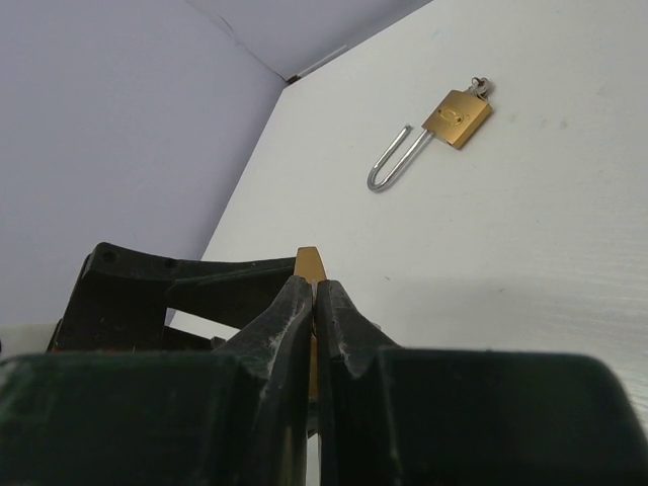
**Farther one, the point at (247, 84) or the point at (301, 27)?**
The point at (247, 84).

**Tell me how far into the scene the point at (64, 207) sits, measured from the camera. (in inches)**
26.3 inches.

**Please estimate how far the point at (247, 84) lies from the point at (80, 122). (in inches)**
13.4 inches.

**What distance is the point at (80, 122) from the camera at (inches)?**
26.7 inches.

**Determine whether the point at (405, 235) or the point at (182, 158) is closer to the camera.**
The point at (405, 235).

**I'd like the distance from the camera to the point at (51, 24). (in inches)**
25.7 inches.

